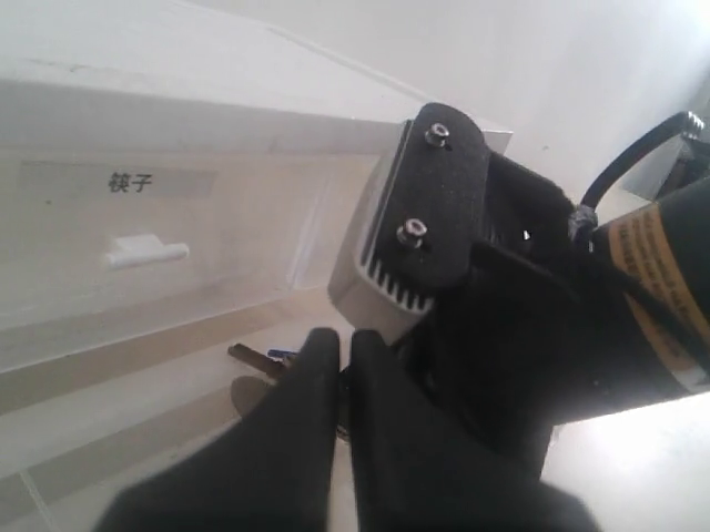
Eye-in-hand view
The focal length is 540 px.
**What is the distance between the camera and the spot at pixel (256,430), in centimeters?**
The spot at pixel (256,430) sits 7.3 centimeters from the camera.

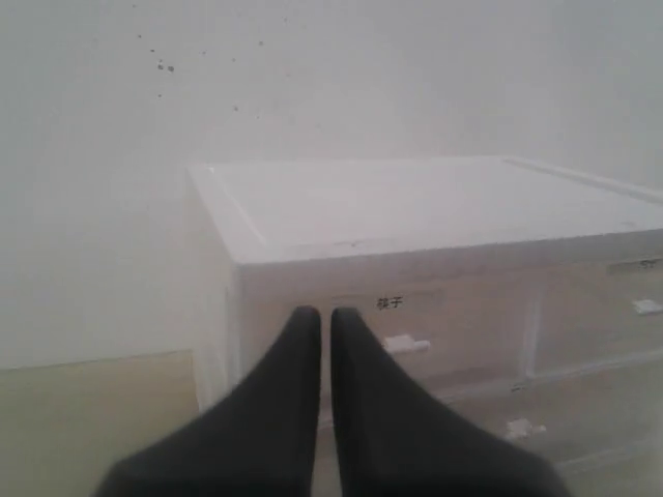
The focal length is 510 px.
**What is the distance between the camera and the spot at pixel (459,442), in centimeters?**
The spot at pixel (459,442) sits 6.3 centimeters from the camera.

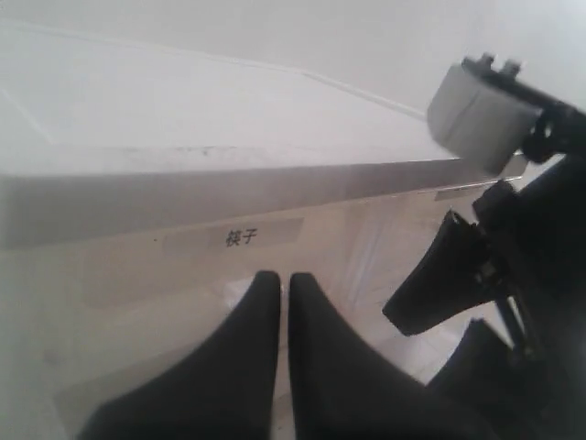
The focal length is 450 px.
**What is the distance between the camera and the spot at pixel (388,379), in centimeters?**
The spot at pixel (388,379) sits 6.8 centimeters from the camera.

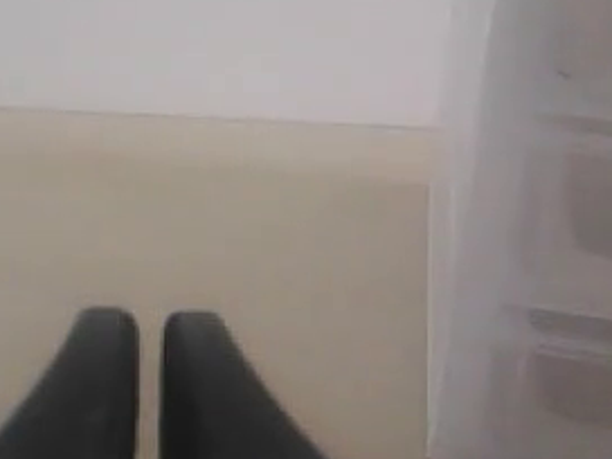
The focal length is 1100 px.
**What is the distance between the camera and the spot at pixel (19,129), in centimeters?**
The spot at pixel (19,129) sits 67.0 centimeters from the camera.

